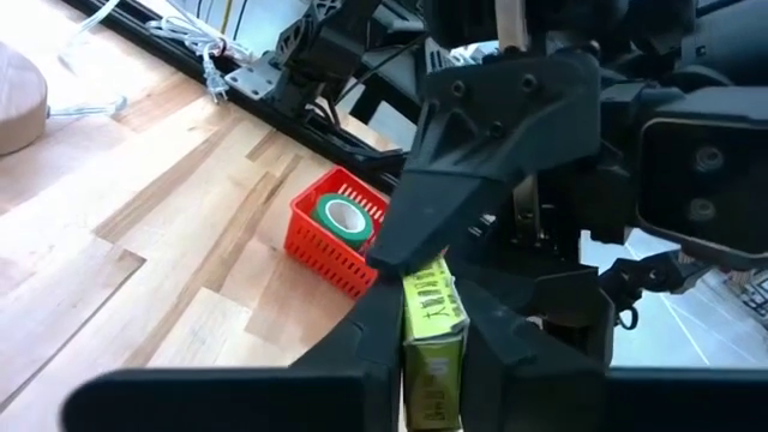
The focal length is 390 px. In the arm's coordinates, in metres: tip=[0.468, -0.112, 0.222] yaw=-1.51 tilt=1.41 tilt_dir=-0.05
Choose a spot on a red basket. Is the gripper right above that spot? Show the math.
Red basket: pixel (324, 245)
Where the gripper would land: below the image
Error right in the image ≈ 0.021 m
Error up in the image ≈ 0.219 m
Image right, in the arm's axes = (cos(yaw), sin(yaw)) = (cos(-1.51), sin(-1.51)) = (0.061, -0.998)
Image up, in the arm's axes = (-sin(yaw), cos(yaw)) = (0.998, 0.061)
Move = error right · image right + error up · image up = 0.021 · (0.061, -0.998) + 0.219 · (0.998, 0.061) = (0.220, -0.008) m
Goal = tip + move = (0.468, -0.112) + (0.220, -0.008) = (0.688, -0.120) m
Distance to move = √(0.220² + (-0.008)²) = 0.220 m
Lined up (within 0.02 m)? 0.220 ≥ 0.02, so no
